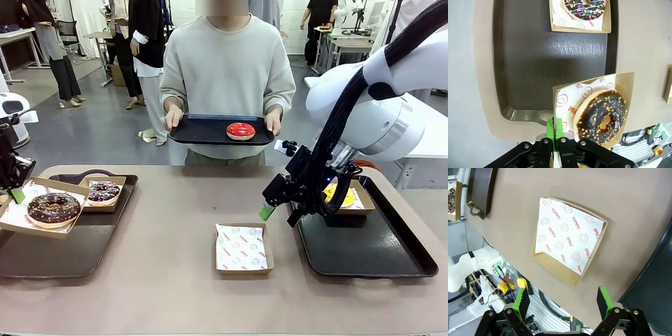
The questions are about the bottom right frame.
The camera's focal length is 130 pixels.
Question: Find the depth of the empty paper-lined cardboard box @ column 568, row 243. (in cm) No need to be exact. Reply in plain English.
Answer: From the lens, the empty paper-lined cardboard box @ column 568, row 243 is about 25 centimeters away.

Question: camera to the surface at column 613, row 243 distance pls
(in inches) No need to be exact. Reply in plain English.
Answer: Seen from the camera, the surface at column 613, row 243 lies at a depth of 8 inches.

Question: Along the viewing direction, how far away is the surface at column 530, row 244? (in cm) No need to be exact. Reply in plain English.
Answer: From the lens, the surface at column 530, row 244 is about 32 centimeters away.

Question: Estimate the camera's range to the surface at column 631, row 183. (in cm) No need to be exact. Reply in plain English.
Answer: The distance between the lens and the surface at column 631, row 183 is 16 centimeters.

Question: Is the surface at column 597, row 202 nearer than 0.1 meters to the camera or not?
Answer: no

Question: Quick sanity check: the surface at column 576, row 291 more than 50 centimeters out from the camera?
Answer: no

